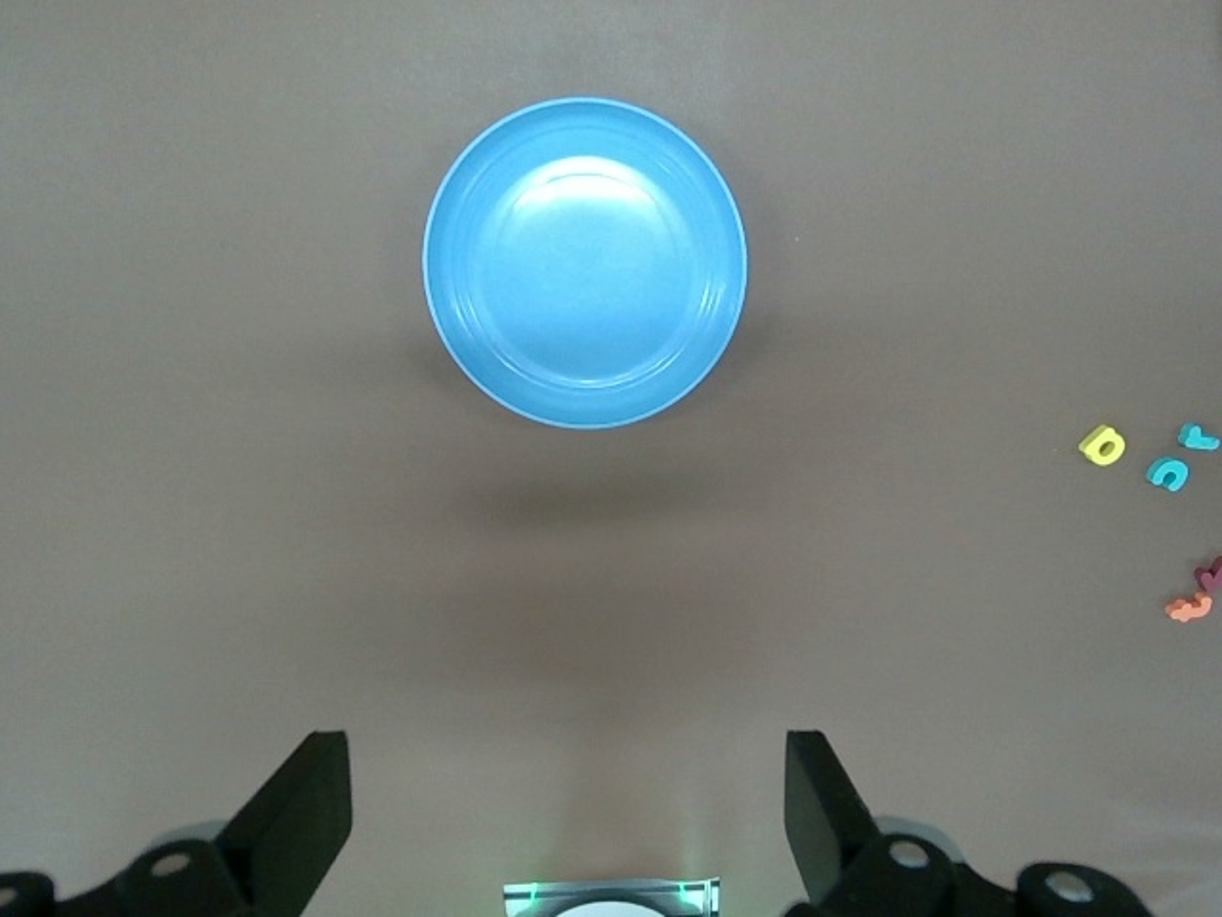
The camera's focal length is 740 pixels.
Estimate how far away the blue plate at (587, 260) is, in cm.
44.2
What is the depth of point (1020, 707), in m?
0.604
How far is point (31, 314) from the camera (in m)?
0.472
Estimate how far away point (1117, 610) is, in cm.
57.5
